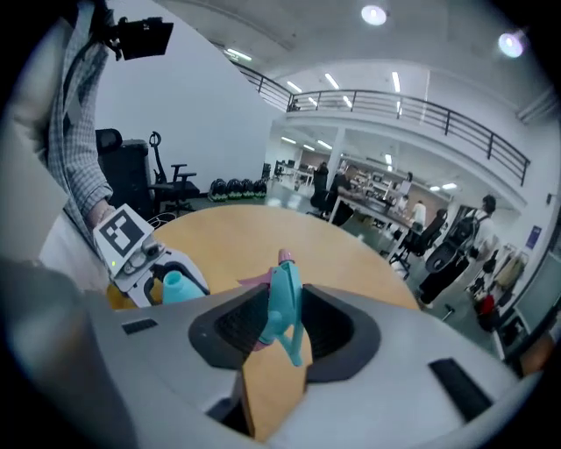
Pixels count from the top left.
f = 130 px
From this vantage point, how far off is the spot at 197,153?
Approx. 81.4 inches.
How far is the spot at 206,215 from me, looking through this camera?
Approx. 22.6 inches.
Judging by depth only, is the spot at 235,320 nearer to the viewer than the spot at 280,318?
Yes.
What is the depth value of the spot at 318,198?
Approx. 115.4 inches.
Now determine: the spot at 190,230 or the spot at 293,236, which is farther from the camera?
The spot at 293,236.
